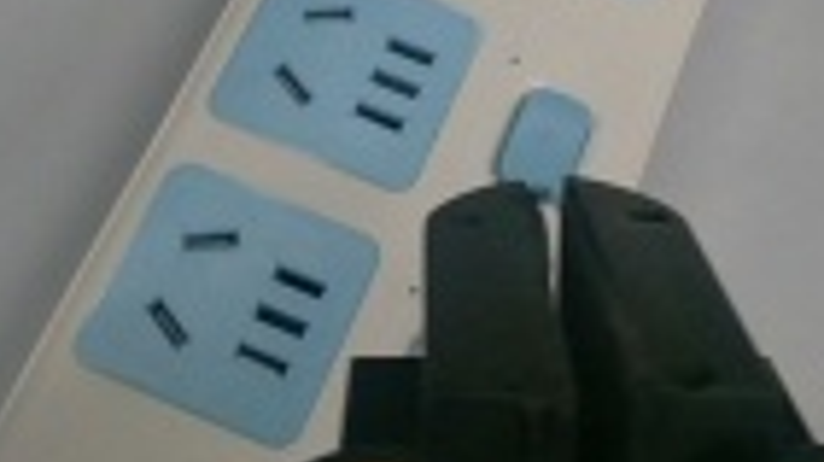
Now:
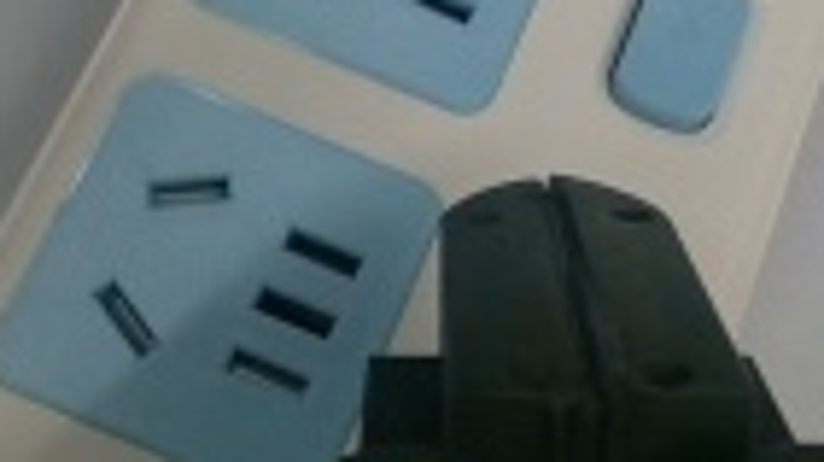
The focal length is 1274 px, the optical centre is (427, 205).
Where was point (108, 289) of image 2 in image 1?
[155, 304]
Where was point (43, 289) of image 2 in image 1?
[113, 303]
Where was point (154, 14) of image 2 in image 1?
[188, 124]
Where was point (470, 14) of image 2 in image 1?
[401, 125]
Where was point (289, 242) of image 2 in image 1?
[277, 275]
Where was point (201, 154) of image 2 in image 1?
[218, 217]
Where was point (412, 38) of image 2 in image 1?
[362, 141]
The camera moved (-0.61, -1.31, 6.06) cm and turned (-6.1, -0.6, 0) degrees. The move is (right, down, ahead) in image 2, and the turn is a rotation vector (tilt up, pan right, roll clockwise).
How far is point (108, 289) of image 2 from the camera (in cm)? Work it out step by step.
Same point in image 1: (155, 304)
Lens distortion: small
Corrected for the turn = (155, 304) rotated by (6.1, 0.6, 0) degrees = (170, 168)
Disparity in y = 168 − 289 = -121 px
Pixels from centre = 168 − 205 = -37 px
Depth = (focal length × move down − pixels from centre × move ahead) ÷ disparity = (1274 × (-1.31) − (-37) × 6.06) ÷ (-121) = (-1668.94 − (-224.22)) ÷ (-121) = -1444.72 ÷ (-121) = 11.9 cm
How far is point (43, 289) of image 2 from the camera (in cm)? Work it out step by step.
Same point in image 1: (113, 303)
Lens distortion: small
Corrected for the turn = (113, 303) rotated by (6.1, 0.6, 0) degrees = (128, 167)
Disparity in y = 167 − 289 = -122 px
Pixels from centre = 167 − 205 = -38 px
Depth = (focal length × move down − pixels from centre × move ahead) ÷ disparity = (1274 × (-1.31) − (-38) × 6.06) ÷ (-122) = (-1668.94 − (-230.28)) ÷ (-122) = -1438.66 ÷ (-122) = 11.8 cm
